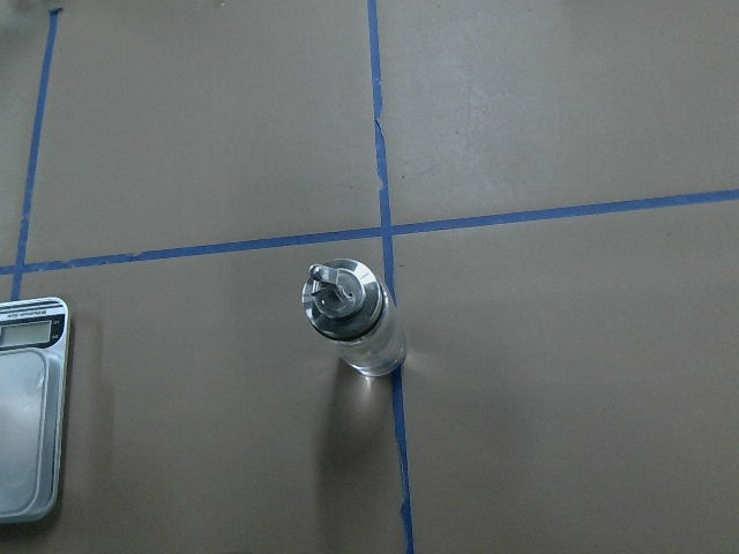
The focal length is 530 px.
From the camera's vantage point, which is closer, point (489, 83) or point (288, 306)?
point (288, 306)

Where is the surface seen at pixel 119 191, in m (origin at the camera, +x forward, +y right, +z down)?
(0.580, -0.273, -0.092)

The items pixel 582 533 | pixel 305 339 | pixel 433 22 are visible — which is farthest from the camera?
pixel 433 22

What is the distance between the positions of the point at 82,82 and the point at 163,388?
385 mm

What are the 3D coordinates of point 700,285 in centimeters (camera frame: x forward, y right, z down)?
(47.9, 29.6, 0.9)

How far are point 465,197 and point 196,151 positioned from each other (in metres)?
0.295

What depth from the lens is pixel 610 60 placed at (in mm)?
557

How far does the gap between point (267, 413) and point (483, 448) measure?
0.195m

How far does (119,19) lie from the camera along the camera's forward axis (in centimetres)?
65.3

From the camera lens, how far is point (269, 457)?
47.8 cm

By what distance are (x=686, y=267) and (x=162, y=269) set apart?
0.504 meters

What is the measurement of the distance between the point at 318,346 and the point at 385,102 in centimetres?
27.1

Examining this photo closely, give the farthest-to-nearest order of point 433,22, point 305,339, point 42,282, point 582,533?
1. point 433,22
2. point 42,282
3. point 305,339
4. point 582,533

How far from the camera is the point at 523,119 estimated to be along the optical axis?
548mm

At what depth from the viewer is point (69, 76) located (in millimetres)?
636

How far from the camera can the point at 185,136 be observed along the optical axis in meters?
0.591

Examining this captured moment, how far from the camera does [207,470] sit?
48.1 cm

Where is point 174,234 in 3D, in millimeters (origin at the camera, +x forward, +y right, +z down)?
(556, -204, -42)

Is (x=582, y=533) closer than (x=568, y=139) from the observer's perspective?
Yes

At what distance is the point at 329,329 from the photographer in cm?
33.9

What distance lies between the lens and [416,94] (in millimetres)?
572

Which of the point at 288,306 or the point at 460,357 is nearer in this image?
the point at 460,357
